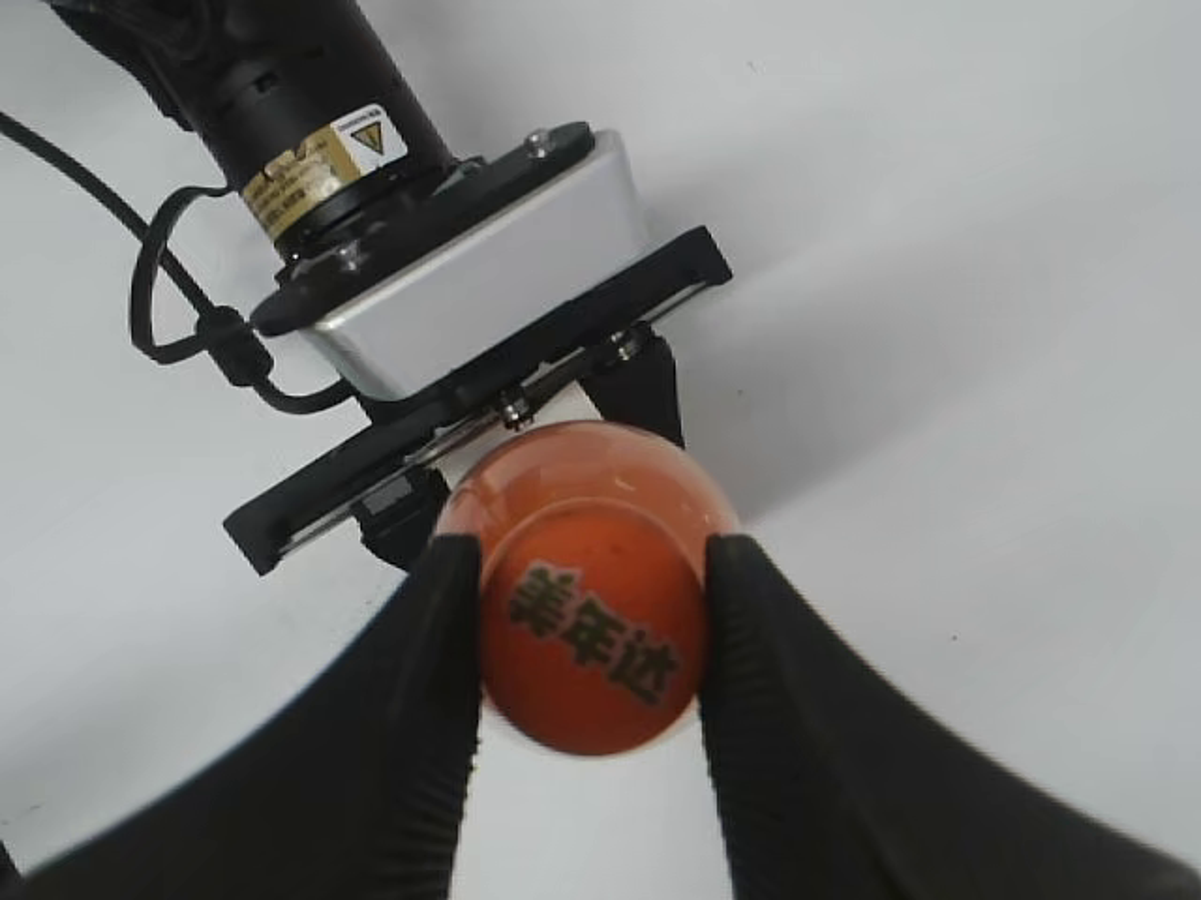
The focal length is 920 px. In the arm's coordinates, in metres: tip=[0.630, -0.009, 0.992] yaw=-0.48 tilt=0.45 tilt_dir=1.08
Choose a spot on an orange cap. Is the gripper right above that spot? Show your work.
Orange cap: pixel (592, 632)
Spot straight below the gripper: (595, 611)
Error right in the image ≈ -0.001 m
Error up in the image ≈ 0.000 m
Image right, in the arm's axes = (cos(yaw), sin(yaw)) = (cos(-0.48), sin(-0.48)) = (0.887, -0.462)
Image up, in the arm's axes = (-sin(yaw), cos(yaw)) = (0.462, 0.887)
Move = error right × image right + error up × image up = -0.001 × (0.887, -0.462) + 0.000 × (0.462, 0.887) = (-0.001, 0.000) m
Goal = tip + move = (0.630, -0.009) + (-0.001, 0.000) = (0.629, -0.009) m
Length of the move = √((-0.001)² + 0.000²) = 0.001 m
Lined up (within 0.02 m)? 0.001 < 0.02, so yes
